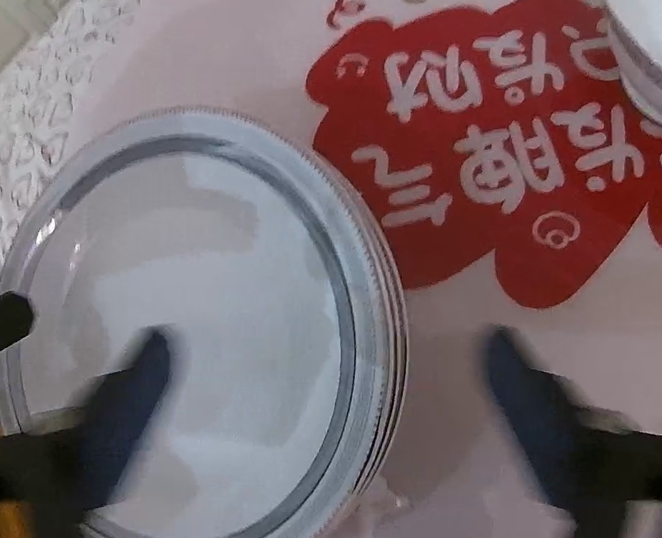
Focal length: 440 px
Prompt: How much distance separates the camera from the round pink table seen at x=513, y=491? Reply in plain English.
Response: Approximately 5.7 inches.

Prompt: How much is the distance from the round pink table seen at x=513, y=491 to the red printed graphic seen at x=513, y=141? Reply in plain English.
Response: roughly 5.6 inches

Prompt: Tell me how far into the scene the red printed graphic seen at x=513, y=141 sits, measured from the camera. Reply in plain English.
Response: Roughly 6.8 inches.

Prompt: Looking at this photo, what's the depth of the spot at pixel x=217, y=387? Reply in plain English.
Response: Around 6.7 inches.

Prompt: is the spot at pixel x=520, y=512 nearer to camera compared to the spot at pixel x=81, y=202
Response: Yes.

